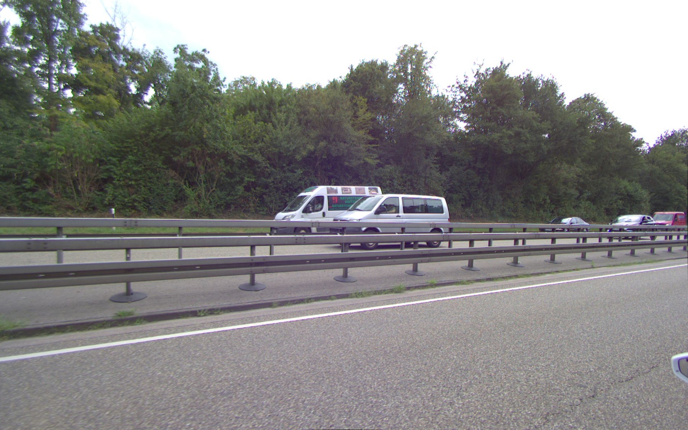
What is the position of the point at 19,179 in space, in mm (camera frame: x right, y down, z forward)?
(-16545, -1835, 17839)

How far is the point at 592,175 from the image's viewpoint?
166ft

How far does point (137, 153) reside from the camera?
65.1 feet

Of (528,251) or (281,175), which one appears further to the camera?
(281,175)

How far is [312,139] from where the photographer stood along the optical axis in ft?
83.8

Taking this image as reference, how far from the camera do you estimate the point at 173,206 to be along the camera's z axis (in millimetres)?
21379

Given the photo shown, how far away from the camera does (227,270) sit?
237 inches

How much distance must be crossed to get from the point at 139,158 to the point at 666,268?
2384 cm

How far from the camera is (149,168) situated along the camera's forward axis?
20421 millimetres

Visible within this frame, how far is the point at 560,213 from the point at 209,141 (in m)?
43.1

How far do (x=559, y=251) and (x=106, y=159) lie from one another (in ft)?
75.6

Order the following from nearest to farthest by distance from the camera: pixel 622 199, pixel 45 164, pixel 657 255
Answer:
pixel 657 255 < pixel 45 164 < pixel 622 199

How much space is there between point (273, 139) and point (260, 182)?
3145 mm

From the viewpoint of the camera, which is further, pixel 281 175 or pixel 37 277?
pixel 281 175

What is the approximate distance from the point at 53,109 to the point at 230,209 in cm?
1109

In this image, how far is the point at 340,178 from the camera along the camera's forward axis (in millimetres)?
26583

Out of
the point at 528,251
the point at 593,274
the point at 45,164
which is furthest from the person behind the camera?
the point at 45,164

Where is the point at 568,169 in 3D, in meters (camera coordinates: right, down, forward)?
(28.18, -5.88, 44.88)

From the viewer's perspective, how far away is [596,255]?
1307 centimetres

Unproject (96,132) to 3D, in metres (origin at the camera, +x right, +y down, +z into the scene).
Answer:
(-13.68, -4.49, 19.34)

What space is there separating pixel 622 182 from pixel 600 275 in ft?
192

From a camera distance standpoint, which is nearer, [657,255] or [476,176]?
[657,255]

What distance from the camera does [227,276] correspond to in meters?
6.93
